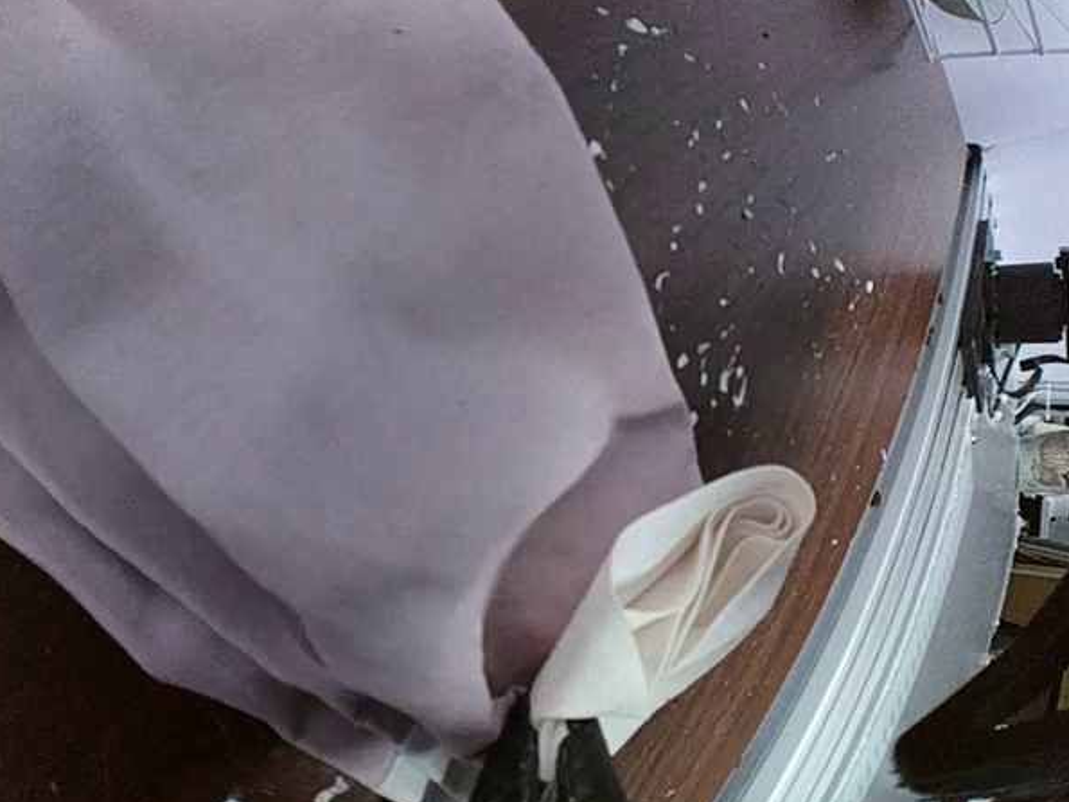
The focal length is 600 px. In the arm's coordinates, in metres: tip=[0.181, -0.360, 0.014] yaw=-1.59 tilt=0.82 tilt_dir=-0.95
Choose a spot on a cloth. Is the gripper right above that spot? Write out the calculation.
Cloth: pixel (317, 394)
Going straight down, the gripper lands at: (518, 703)
Offset right in the picture ≈ -0.038 m
Offset up in the picture ≈ 0.054 m
Picture right, in the arm's axes = (cos(yaw), sin(yaw)) = (cos(-1.59), sin(-1.59)) = (-0.019, -1.000)
Picture up, in the arm's axes = (-sin(yaw), cos(yaw)) = (1.000, -0.019)
Move = offset right · picture right + offset up · picture up = -0.038 · (-0.019, -1.000) + 0.054 · (1.000, -0.019) = (0.055, 0.037) m
Goal = tip + move = (0.181, -0.360) + (0.055, 0.037) = (0.236, -0.323) m
Length of the move = √(0.055² + 0.037²) = 0.066 m
Lined up (within 0.02 m)? 0.066 ≥ 0.02, so no
